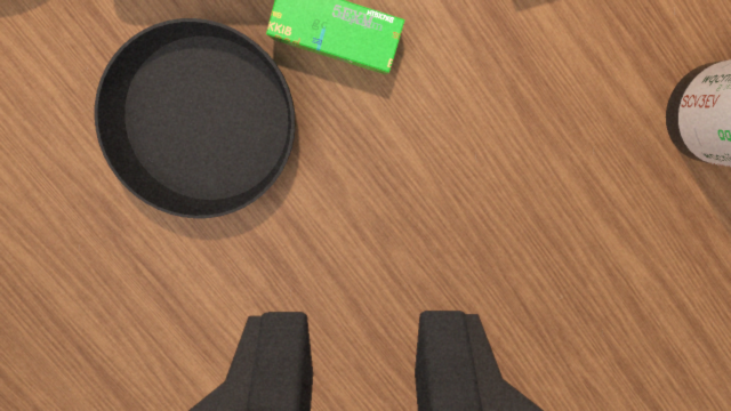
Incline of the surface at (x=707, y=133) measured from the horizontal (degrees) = 90°
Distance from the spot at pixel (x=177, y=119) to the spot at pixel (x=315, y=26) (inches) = 4 inches
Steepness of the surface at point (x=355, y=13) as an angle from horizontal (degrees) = 1°
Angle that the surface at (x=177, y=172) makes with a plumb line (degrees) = 90°
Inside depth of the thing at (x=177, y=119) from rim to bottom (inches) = 1 inch
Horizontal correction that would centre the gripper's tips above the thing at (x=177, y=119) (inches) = 4 inches
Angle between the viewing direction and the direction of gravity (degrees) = 10°
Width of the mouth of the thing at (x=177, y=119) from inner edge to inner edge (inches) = 4 inches
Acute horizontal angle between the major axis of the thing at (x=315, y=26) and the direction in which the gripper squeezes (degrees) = 17°
